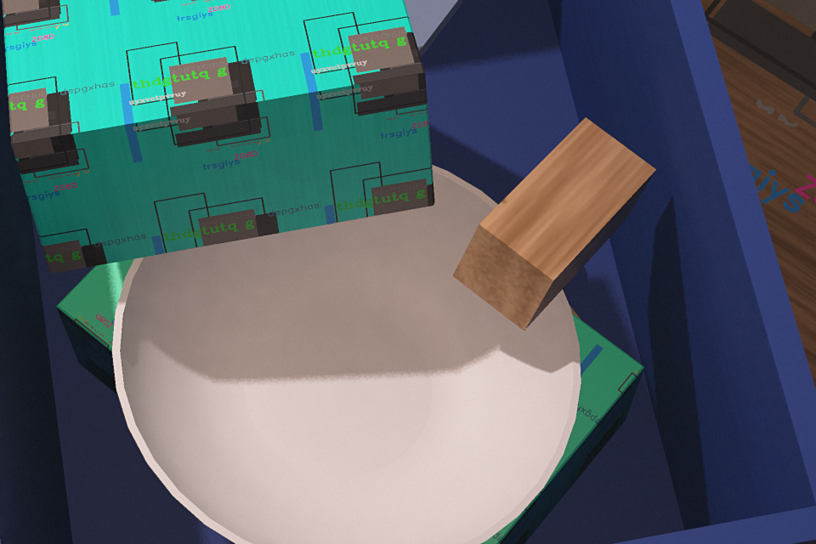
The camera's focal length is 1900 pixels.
The camera sees the bowl at (344, 382) at a depth of 78.2 cm.
From the camera's viewpoint, the farther of point (693, 502) and point (386, 29) is point (693, 502).
Of point (545, 287) and point (5, 165), the one nearer the lens is point (545, 287).
The estimated distance from the box at (211, 120) to the block at (552, 223) is 14.2 cm.
The block at (552, 223) lies at roughly 74.3 cm from the camera.
A straight line from the bowl at (344, 382) to point (386, 29) would be 15.3 cm long.
Point (5, 165) and point (693, 502) are 34.4 cm apart.
